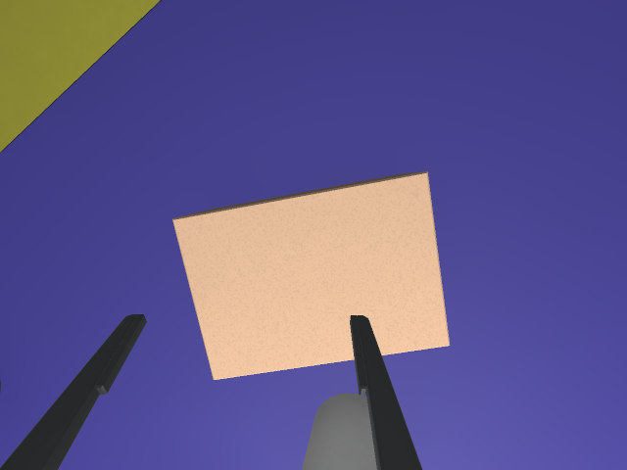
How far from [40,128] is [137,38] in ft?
0.279

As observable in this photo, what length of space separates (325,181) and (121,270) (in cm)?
14.9

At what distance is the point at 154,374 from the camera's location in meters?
0.231

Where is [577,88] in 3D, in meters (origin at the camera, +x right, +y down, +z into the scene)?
(0.153, -0.085, 0.188)

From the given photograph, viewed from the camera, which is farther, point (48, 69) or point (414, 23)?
point (48, 69)

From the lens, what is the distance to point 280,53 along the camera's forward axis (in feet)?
0.629

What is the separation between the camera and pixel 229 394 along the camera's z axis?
0.231m

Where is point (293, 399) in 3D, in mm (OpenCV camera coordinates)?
(-14, 116, 229)

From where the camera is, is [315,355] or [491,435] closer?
[315,355]

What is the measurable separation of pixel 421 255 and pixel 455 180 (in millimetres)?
73

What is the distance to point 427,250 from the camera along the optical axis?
0.152 m

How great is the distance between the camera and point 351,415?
0.654 feet

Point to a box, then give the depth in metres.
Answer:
(315, 274), 0.157 metres

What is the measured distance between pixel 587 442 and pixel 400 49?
290mm

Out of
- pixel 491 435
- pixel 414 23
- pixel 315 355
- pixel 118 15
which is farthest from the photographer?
pixel 118 15

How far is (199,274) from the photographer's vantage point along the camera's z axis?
159 millimetres

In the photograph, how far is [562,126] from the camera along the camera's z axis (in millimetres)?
191

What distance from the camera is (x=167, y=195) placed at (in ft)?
0.685
